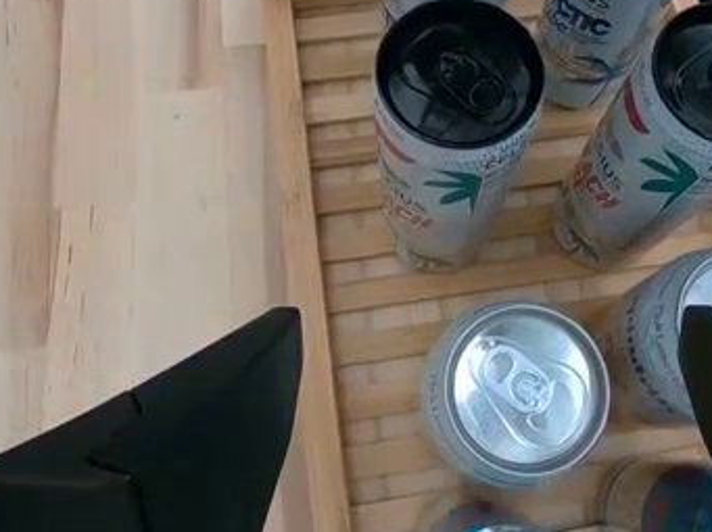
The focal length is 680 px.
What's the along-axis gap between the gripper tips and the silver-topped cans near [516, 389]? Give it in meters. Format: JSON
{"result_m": 0.094}

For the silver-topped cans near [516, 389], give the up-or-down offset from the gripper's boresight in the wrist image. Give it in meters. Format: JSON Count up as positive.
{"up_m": -0.077}

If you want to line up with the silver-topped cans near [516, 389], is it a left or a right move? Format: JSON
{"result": "right"}

